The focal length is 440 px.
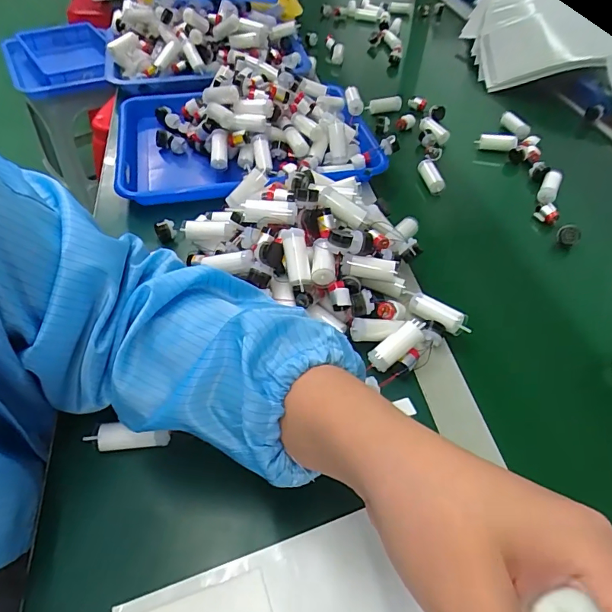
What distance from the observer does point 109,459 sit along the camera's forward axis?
32.4 centimetres

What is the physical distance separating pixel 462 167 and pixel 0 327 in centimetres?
66.3

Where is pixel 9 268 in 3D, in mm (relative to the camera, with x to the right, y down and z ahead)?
(-153, -19, 229)

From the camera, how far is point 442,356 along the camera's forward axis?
15.79 inches

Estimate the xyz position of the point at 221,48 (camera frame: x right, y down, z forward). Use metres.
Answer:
(-0.145, -0.441, 0.759)

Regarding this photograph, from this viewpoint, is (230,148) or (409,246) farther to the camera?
(230,148)

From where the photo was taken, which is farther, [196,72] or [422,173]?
[196,72]

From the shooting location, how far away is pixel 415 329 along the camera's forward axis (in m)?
0.372

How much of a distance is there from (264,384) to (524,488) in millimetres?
126

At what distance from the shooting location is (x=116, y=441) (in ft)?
1.062

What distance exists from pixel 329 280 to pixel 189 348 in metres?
0.155

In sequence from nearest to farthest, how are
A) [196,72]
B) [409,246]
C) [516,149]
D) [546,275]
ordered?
[409,246]
[516,149]
[196,72]
[546,275]

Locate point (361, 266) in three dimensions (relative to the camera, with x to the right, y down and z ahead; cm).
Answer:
(5.1, -3.6, 41.2)

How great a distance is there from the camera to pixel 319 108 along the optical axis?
0.609 metres

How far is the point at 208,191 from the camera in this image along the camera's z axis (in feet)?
1.724

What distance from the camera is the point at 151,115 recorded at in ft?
2.170

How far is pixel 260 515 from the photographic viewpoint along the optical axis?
1.021ft

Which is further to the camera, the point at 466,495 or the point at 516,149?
the point at 516,149

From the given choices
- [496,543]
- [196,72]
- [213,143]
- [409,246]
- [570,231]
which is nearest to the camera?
[496,543]

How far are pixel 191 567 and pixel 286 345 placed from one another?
0.178 m

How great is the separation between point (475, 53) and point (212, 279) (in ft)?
2.857

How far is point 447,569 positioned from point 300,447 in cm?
9.2

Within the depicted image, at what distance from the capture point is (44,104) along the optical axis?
1.655 meters
